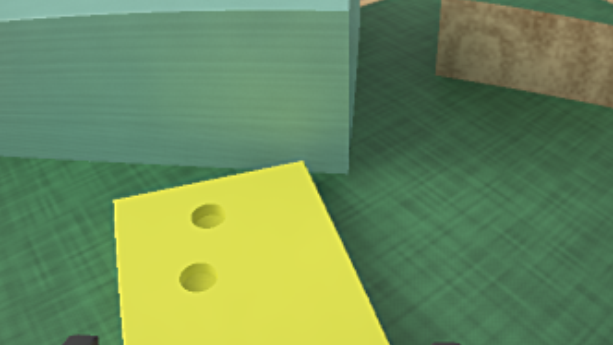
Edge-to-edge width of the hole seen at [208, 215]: 1.1 cm
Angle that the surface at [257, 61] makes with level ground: 90°
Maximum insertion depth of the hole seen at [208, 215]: 0.5 cm
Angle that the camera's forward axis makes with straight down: 50°
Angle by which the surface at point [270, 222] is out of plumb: 90°
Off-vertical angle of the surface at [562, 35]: 0°
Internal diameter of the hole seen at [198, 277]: 1.0 cm
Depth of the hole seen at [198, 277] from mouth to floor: 0.4 cm
